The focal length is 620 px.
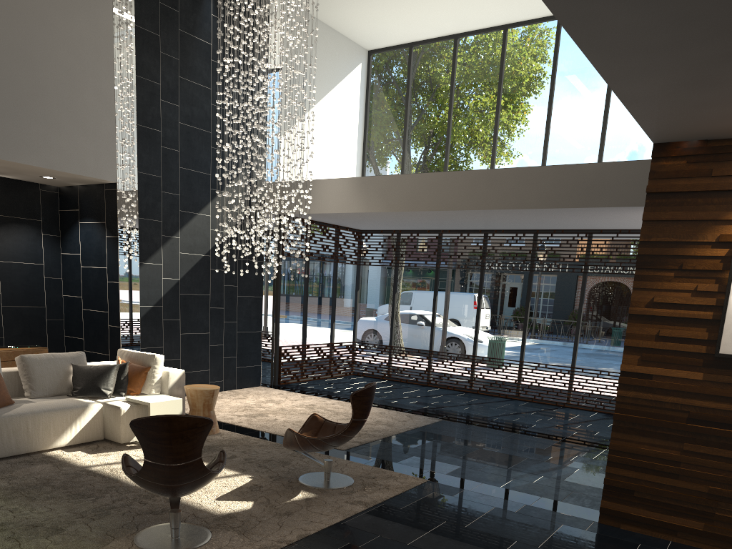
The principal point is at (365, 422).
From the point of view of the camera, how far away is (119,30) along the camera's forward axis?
730 centimetres

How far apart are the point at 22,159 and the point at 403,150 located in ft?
21.6

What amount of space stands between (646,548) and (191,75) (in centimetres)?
799

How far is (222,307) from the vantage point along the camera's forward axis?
934 cm

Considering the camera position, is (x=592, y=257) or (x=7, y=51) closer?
(x=7, y=51)

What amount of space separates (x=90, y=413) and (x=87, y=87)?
392cm

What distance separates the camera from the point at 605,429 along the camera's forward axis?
28.0 feet

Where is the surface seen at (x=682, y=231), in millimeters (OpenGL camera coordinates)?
(2187, 1318, -4262)

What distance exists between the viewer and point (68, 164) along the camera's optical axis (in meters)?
7.06

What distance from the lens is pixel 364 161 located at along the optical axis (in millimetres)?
11577

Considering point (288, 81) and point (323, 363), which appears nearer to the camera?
point (288, 81)

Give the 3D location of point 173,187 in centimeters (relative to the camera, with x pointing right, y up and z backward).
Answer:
(-259, 315, -828)

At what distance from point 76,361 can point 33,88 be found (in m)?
2.97

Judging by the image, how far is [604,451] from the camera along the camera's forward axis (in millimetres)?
7254

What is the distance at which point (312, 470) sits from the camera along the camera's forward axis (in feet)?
19.0

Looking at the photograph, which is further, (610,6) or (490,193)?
(490,193)

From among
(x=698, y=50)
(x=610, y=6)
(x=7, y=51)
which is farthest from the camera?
(x=7, y=51)

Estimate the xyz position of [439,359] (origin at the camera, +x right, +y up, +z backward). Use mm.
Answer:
(1346, 1164, -11322)

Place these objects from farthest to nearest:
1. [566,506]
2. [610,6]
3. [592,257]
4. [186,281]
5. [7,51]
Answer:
1. [592,257]
2. [186,281]
3. [7,51]
4. [566,506]
5. [610,6]

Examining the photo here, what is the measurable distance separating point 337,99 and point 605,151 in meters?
4.63

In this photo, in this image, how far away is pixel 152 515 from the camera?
4459 mm

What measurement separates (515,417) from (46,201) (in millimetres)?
7081

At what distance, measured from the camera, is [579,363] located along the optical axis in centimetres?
993
